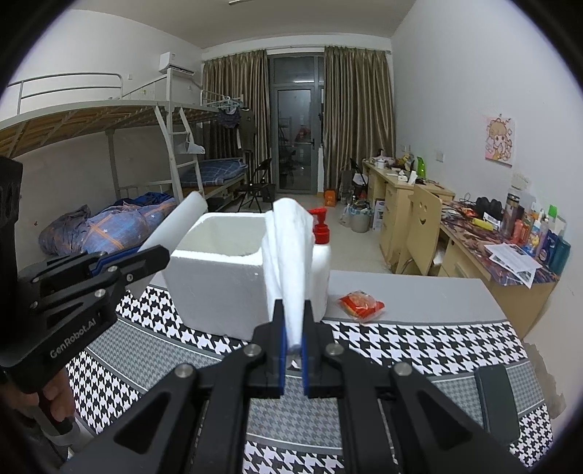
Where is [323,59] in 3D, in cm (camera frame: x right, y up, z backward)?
(53.2, 324.0, -278.0)

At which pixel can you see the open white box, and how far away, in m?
[215, 269], 0.276 m

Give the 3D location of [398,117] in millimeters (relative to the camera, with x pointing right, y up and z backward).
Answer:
(1681, 2066, -2811)

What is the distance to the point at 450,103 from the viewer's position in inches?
51.40

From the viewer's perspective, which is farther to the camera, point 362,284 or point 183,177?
point 183,177

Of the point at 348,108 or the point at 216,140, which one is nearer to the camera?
the point at 348,108

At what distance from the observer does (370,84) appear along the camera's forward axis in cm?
275.2

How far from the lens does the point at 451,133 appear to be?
4.651 feet

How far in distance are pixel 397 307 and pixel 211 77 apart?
14.742ft

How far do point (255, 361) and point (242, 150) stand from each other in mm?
3672

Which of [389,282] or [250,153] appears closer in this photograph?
[389,282]

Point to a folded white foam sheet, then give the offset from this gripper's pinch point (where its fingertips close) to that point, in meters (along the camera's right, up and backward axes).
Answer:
(289, 255), offset (-0.003, 0.032, -0.006)

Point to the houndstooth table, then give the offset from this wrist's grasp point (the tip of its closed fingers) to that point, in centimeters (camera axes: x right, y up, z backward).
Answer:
[418, 339], offset (22.6, -12.6, -20.1)

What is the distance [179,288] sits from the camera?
1.020ft

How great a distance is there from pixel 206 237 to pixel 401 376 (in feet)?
1.33

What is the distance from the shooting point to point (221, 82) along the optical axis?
304.8 cm

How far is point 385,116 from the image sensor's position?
2.96m

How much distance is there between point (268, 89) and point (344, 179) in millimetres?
2054

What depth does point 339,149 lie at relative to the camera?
335.8cm

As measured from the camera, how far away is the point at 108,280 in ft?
0.31
